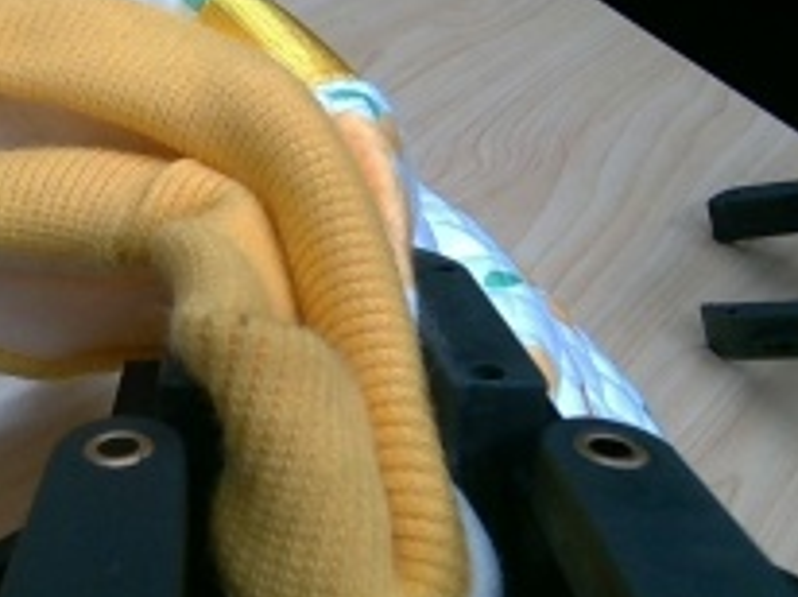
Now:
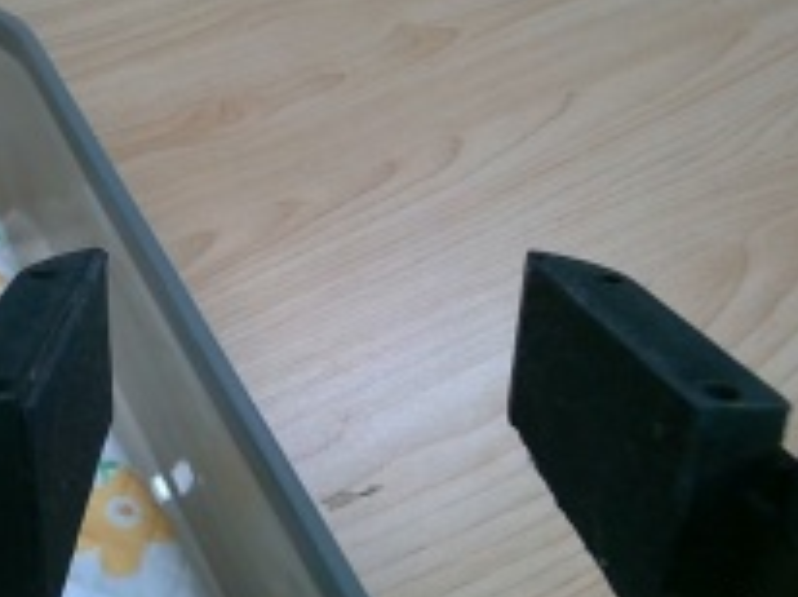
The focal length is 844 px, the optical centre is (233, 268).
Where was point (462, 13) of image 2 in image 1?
hidden
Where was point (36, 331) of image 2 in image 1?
on the gripper
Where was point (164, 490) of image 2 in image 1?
out of view
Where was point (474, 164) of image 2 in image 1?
hidden
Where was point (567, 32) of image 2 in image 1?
hidden
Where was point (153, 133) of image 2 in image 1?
out of view
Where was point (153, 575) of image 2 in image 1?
out of view
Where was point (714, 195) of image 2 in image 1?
hidden
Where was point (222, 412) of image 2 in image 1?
out of view
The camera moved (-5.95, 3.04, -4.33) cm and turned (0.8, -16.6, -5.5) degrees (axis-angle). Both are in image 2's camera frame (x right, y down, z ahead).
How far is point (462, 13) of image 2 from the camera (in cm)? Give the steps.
Match in image 1: hidden, so can't triangulate
Estimated depth ≈ 41.3 cm
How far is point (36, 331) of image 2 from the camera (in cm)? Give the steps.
Match in image 1: it moves with the camera, so can't triangulate
Estimated depth ≈ 8.0 cm
